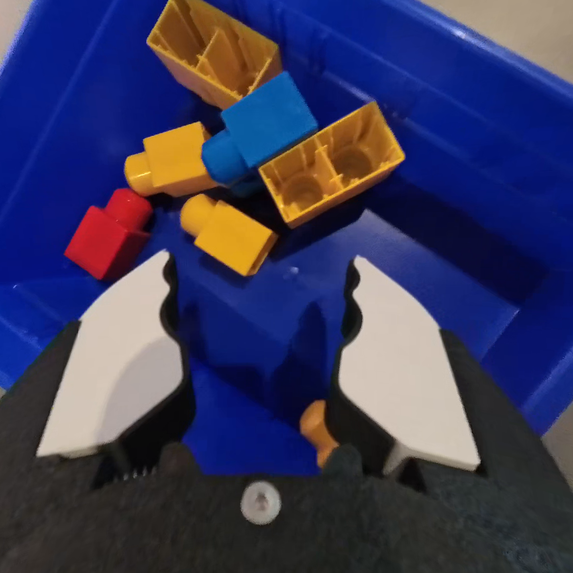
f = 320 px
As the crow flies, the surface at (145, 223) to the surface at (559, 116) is 0.225 m.
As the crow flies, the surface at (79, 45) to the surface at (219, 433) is 0.210 m.
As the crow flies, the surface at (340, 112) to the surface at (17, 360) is 0.211 m.
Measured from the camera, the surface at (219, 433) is 0.185 m away.
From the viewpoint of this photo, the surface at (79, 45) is 0.142 m away.
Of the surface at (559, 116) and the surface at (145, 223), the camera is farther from the surface at (145, 223).
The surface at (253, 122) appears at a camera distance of 0.154 m.
